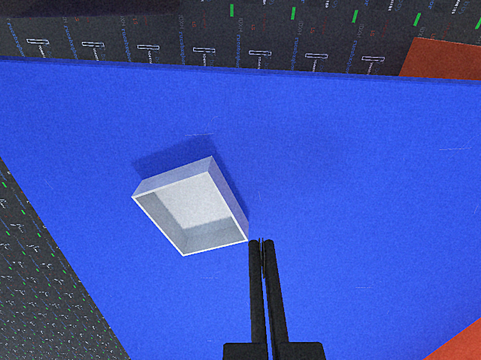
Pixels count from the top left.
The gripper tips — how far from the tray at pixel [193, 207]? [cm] 26.0 cm
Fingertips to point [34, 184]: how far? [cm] 42.0 cm
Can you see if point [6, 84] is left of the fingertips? yes
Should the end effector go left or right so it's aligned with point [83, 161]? left
